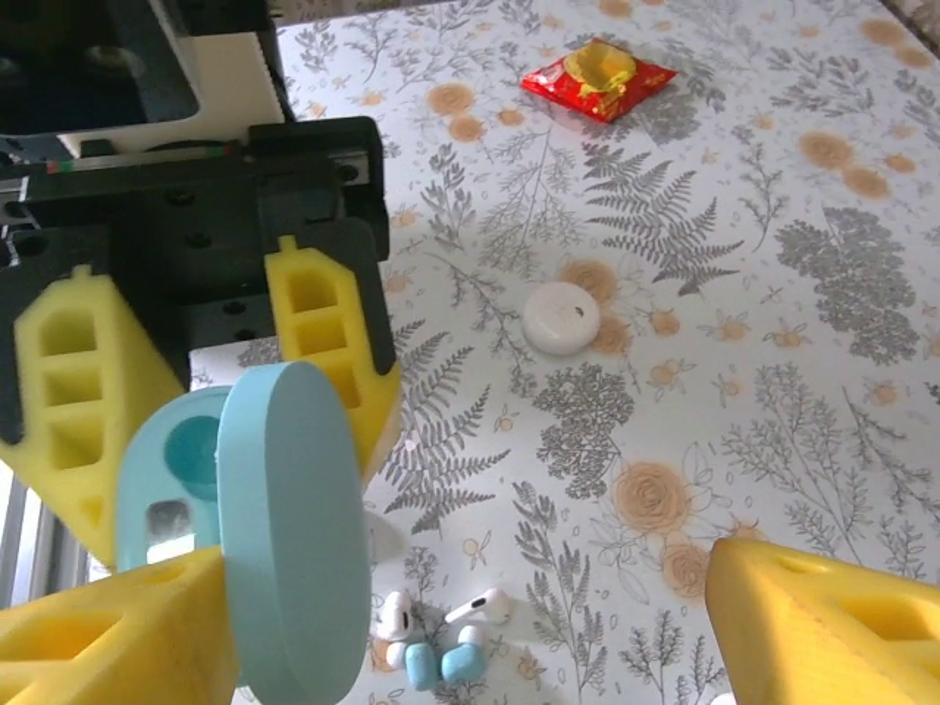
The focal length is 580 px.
The small round white disc @ (560, 312) has a width of five centimetres.
Measured from the camera, the small round white disc @ (560, 312) is thirty-six centimetres away.
